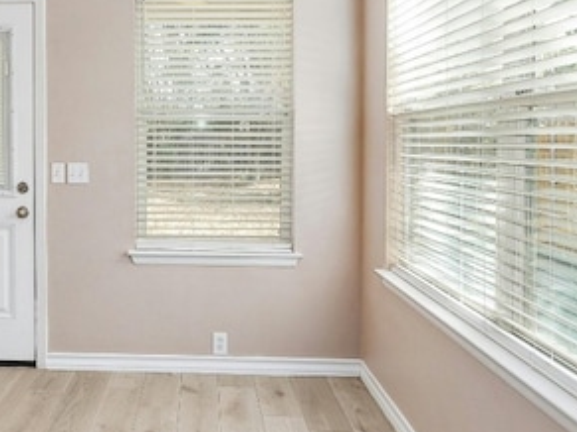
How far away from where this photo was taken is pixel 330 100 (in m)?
3.31

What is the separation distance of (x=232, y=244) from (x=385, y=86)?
115 cm

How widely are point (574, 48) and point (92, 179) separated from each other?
2388 mm

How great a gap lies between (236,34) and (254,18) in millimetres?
129

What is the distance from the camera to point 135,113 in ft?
10.4

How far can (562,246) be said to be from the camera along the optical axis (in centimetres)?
167

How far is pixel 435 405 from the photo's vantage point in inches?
94.5

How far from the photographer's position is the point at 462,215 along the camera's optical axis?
2234mm

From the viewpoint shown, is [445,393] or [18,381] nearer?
[445,393]

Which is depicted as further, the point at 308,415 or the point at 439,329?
the point at 308,415

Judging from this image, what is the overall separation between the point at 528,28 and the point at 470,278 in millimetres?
837

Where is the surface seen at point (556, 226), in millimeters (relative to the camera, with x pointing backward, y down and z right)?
(-1696, 23, 666)

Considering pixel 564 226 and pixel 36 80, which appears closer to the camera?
pixel 564 226

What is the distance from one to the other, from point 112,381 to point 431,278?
68.4 inches

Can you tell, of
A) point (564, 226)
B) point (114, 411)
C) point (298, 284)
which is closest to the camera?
point (564, 226)

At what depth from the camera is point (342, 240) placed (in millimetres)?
3404

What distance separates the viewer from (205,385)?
319 centimetres

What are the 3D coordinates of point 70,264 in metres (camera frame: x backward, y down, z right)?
(-3.20, 0.27, -1.22)

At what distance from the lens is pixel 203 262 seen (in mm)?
3303

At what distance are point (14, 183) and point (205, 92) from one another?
1.18 meters

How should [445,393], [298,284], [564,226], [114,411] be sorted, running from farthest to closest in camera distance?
[298,284]
[114,411]
[445,393]
[564,226]

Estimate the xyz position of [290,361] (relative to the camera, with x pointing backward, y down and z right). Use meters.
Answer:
(-3.41, 0.80, -0.01)

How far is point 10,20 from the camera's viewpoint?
3028 mm
